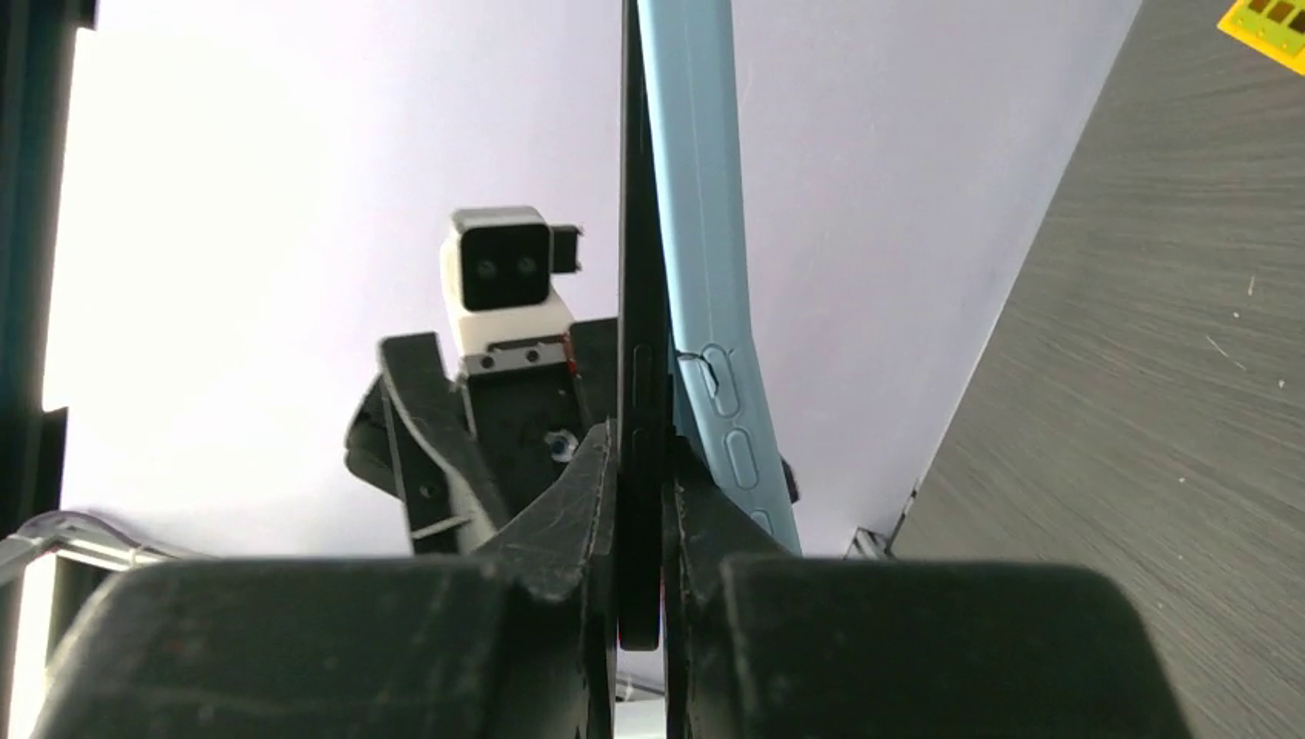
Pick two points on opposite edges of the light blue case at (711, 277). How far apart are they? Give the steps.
Physical size ≈ 1.3 cm
Opposite edges: (668, 283), (746, 273)
Size in the image = √((746 − 668)² + (283 − 273)²) = 79 px
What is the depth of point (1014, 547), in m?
0.517
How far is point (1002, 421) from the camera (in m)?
0.581
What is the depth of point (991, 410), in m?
0.604
